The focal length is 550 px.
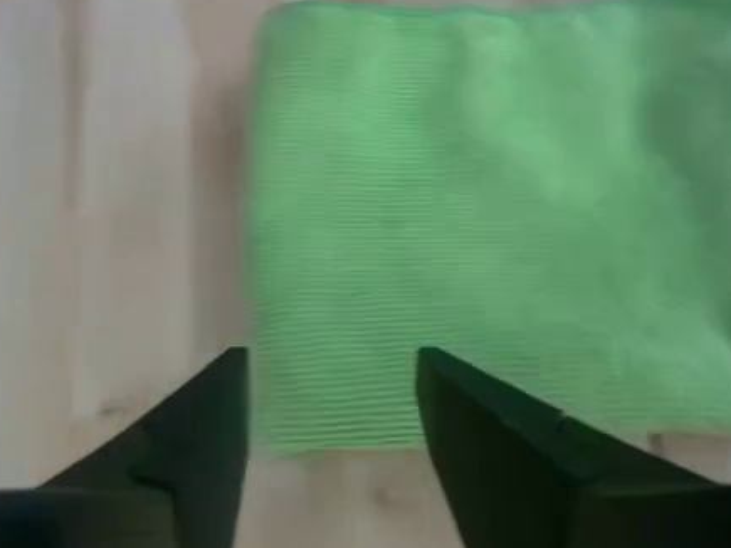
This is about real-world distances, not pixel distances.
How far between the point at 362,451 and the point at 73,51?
203 mm

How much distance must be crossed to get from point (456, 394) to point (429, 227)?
92mm

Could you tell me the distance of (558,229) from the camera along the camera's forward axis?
0.178m

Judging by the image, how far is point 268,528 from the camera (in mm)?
156

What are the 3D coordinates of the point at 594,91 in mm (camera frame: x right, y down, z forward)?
(76, -61, 194)

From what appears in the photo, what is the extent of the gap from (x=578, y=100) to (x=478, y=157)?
0.134 ft

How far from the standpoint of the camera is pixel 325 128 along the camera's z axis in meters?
0.184

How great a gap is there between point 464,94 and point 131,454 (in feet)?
0.542

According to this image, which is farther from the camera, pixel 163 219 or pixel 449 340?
pixel 163 219

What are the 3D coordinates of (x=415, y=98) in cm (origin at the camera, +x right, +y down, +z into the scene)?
(1.6, -6.0, 19.1)

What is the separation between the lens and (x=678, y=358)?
0.159 metres

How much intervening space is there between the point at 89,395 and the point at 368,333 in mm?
94

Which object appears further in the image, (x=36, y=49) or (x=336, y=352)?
(x=36, y=49)

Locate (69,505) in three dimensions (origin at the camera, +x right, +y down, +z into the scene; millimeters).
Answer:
(-18, 14, 31)

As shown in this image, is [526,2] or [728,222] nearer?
[728,222]

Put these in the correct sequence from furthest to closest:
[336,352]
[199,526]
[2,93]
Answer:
[2,93] > [336,352] > [199,526]

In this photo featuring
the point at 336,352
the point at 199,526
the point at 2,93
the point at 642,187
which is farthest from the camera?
the point at 2,93

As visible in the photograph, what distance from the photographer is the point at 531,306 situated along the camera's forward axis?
168mm

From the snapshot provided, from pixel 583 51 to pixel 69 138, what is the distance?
0.635ft

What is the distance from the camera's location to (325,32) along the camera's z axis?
0.193m

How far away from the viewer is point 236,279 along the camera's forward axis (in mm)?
183

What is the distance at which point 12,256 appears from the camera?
0.614ft

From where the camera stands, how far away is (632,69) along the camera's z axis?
19.6 centimetres
